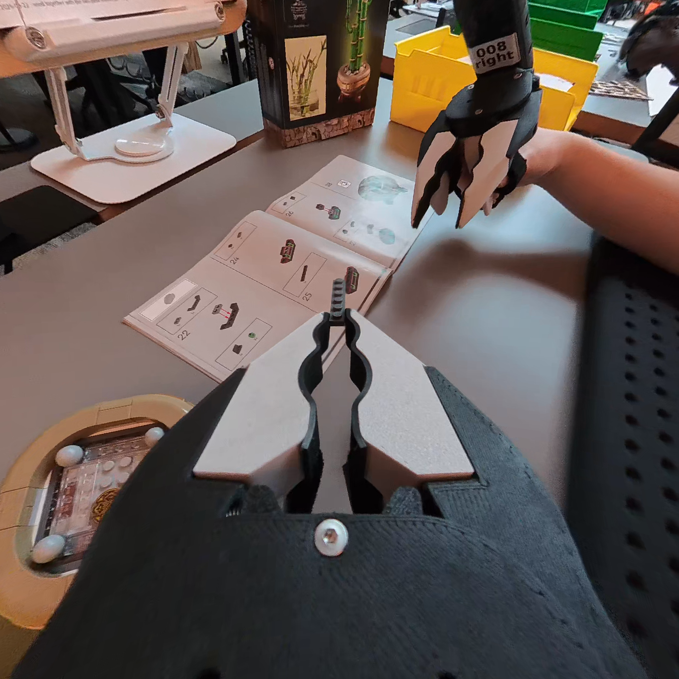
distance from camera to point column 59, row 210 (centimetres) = 32.2
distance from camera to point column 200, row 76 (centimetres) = 238.1
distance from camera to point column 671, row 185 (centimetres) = 27.7
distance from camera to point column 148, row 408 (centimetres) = 15.9
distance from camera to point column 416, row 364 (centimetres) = 9.7
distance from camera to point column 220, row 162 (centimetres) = 40.4
